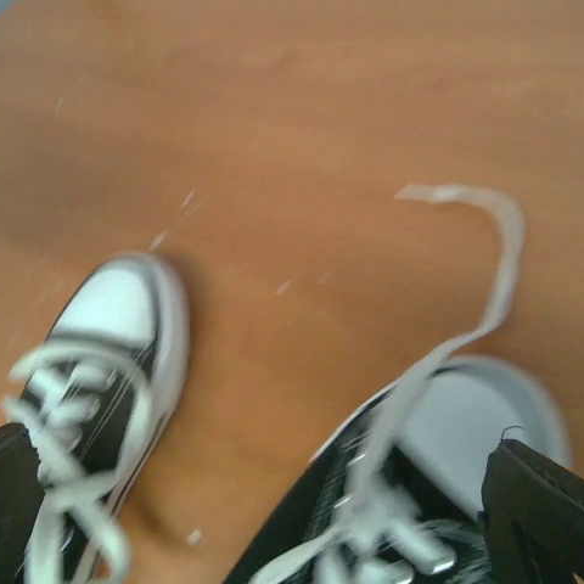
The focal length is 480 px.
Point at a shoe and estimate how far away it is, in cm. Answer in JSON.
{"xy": [105, 377], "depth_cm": 23.6}
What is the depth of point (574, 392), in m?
0.214
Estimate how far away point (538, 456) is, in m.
0.079
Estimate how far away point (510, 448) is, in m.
0.083
